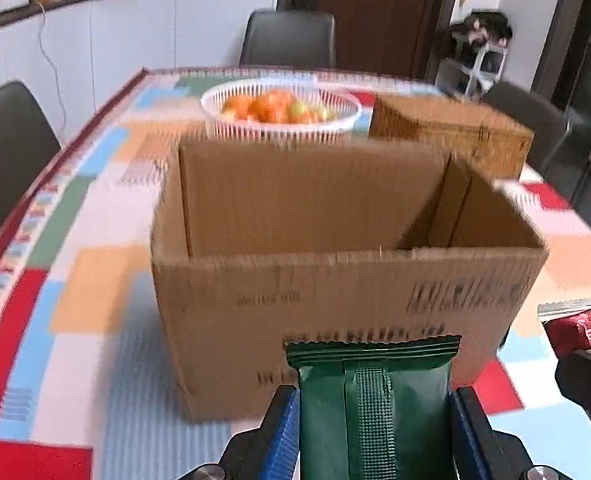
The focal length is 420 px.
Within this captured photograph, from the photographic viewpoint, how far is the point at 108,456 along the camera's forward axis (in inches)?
10.06

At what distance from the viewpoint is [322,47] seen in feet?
5.406

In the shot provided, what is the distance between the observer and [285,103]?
2.277 ft

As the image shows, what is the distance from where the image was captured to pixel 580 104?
61.93 inches

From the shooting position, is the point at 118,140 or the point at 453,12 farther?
the point at 453,12

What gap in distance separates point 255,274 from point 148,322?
0.206 metres

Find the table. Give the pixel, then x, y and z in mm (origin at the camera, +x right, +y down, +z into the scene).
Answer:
[38, 332], at (-249, 77, 341)

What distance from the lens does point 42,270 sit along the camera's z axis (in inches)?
16.10

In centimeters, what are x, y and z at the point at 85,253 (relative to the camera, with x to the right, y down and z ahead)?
(-24.0, 0.8, 43.8)

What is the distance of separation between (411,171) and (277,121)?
296 millimetres

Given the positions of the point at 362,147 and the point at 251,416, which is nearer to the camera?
the point at 251,416

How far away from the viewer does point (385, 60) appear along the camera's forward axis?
2421mm

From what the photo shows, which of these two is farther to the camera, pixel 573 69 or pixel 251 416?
pixel 573 69

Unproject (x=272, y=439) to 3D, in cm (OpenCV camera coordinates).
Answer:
(-0.7, 4.5, 9.0)

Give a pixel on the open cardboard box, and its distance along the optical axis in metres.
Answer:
(343, 278), 0.211 metres

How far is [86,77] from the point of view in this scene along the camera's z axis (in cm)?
174.3

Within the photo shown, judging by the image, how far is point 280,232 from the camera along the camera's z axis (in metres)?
0.366

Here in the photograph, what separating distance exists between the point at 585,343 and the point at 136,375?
31.4 centimetres

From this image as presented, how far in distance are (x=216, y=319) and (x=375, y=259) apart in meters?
0.088
